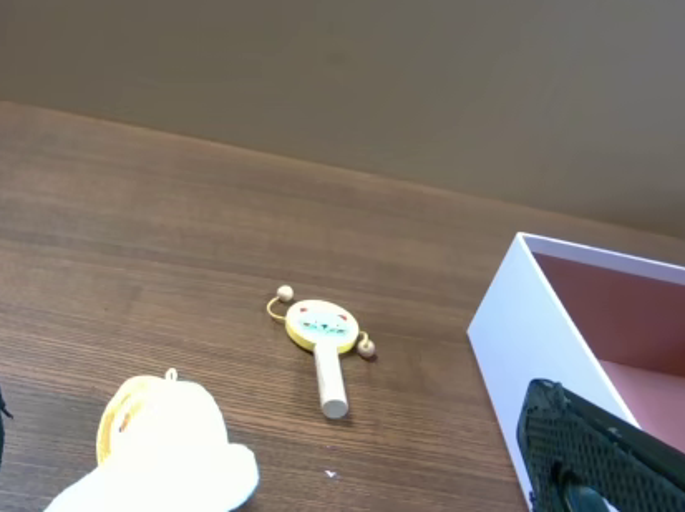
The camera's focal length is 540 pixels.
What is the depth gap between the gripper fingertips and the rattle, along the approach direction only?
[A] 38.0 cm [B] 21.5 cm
B

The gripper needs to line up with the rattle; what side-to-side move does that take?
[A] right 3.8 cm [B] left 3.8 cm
A

